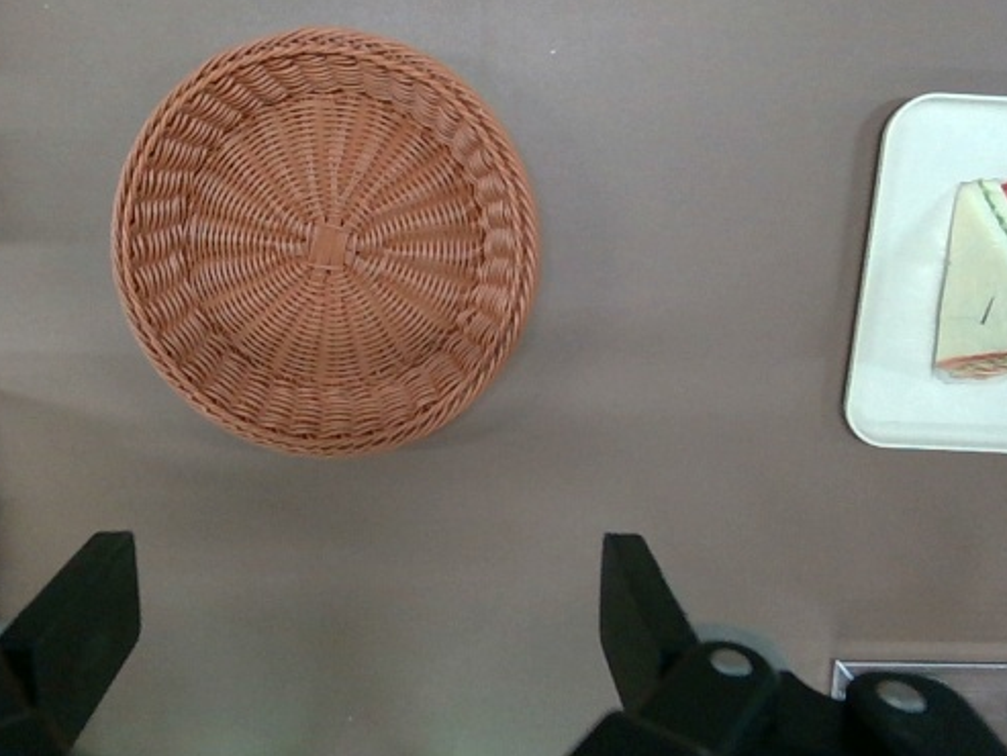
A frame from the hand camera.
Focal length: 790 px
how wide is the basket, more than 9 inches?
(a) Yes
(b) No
(a)
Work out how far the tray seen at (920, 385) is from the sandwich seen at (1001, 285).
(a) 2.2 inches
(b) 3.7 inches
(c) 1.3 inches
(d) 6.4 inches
(b)
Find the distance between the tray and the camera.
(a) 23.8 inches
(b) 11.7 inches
(a)
